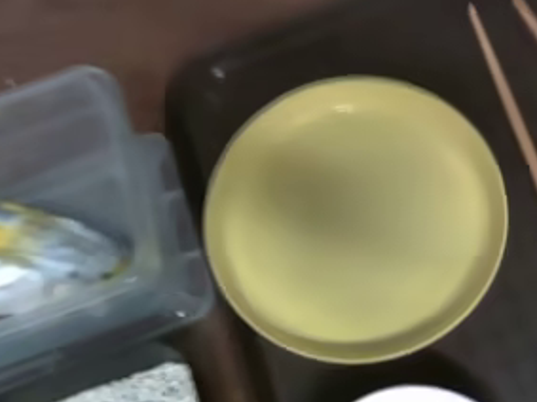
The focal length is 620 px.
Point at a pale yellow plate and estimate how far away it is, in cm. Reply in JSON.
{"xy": [355, 213], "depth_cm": 39.4}
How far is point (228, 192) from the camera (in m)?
0.401
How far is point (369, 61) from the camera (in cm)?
42.9
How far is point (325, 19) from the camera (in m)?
0.443
